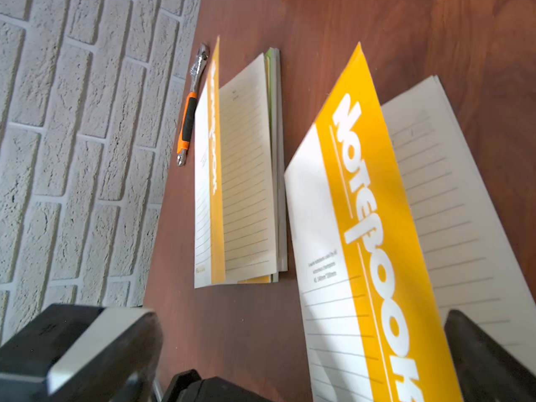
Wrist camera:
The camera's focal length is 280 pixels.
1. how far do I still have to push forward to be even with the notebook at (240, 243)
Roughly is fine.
Still 6 in.
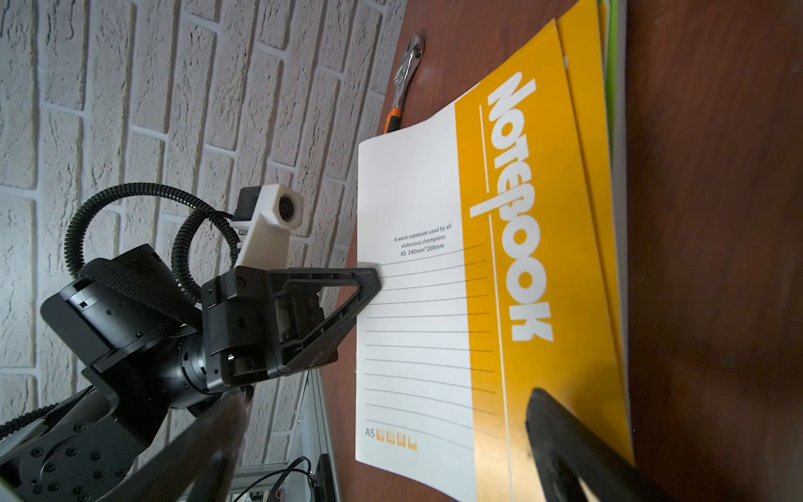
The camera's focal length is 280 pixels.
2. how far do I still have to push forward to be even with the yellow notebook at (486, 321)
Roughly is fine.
Still 2 in.
